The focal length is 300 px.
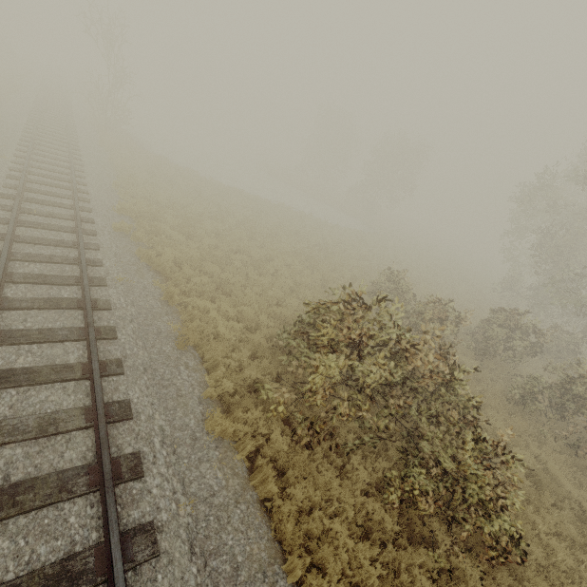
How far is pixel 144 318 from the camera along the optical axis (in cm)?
763

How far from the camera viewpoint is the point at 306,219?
86.3 ft

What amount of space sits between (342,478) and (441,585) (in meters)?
2.23

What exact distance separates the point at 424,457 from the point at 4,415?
7.01 metres

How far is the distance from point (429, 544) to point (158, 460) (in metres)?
5.37

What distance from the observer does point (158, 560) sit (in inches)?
148

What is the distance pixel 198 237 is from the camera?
539 inches

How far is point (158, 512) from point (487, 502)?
532 cm

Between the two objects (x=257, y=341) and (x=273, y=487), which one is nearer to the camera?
(x=273, y=487)

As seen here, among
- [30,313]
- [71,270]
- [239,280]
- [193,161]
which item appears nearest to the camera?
[30,313]

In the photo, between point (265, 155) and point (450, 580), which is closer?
point (450, 580)

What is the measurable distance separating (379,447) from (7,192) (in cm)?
1382

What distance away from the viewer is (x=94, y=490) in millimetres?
4071

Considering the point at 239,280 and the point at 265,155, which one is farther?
the point at 265,155

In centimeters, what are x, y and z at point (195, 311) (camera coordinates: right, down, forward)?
(-280, 50, 865)

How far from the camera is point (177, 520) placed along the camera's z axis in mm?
4199

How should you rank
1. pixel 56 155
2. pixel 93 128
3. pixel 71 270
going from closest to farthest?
1. pixel 71 270
2. pixel 56 155
3. pixel 93 128

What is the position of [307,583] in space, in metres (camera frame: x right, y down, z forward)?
(0.20, 4.28, 4.47)

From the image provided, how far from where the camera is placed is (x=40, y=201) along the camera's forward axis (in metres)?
10.3

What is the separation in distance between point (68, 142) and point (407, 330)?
20.5 m

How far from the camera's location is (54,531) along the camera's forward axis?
3623 mm
